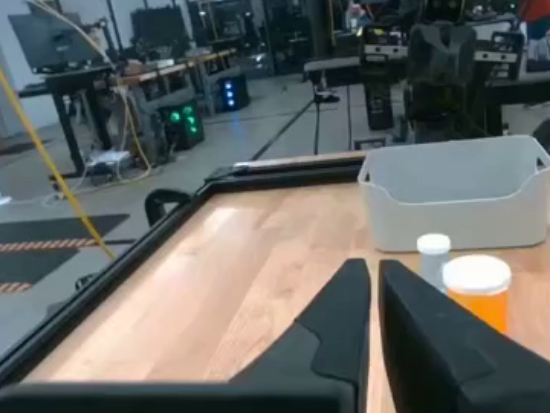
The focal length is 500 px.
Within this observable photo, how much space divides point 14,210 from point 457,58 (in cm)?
440.1

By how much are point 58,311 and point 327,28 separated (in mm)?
965

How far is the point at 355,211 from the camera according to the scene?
64.1 cm

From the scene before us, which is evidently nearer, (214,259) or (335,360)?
(335,360)

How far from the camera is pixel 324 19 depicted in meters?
1.214

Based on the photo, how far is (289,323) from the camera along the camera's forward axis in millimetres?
434

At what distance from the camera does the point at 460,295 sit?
0.316 meters

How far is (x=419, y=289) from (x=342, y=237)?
49.5 cm

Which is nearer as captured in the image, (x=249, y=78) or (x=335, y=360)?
(x=335, y=360)

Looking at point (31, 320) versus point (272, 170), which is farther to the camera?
point (31, 320)

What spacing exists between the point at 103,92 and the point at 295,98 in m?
1.945

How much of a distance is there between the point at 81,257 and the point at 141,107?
2141mm

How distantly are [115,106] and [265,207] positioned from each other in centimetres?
443.2

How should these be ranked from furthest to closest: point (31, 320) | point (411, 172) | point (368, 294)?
1. point (31, 320)
2. point (411, 172)
3. point (368, 294)

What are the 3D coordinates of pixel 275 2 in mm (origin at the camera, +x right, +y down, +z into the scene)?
(22, -2177, 5257)

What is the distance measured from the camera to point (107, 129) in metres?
4.804

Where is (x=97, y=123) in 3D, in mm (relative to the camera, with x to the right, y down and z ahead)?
(-1598, -761, 4681)

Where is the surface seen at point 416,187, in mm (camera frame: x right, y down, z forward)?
(177, -24, 601)

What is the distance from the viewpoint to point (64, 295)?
260.1 cm

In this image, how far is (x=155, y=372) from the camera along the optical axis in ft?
1.337

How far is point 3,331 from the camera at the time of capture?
2.364 m

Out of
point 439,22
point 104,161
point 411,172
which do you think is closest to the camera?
point 439,22

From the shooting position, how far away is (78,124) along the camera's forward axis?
499.5cm
